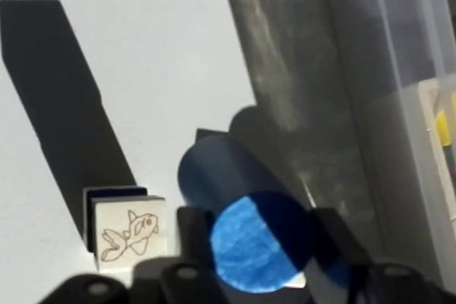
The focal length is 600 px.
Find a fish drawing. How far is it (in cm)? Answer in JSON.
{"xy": [143, 224], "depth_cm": 25.2}
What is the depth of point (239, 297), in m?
0.323
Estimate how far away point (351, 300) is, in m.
0.135
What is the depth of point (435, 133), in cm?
26.1
